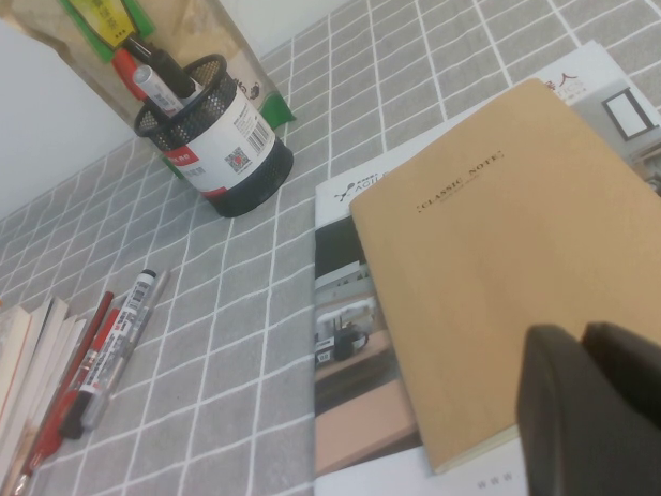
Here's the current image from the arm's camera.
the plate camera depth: can't see any plate
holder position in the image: (220, 143)
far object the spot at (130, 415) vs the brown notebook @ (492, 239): the spot at (130, 415)
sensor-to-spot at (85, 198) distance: 75.1cm
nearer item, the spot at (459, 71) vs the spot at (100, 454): the spot at (100, 454)
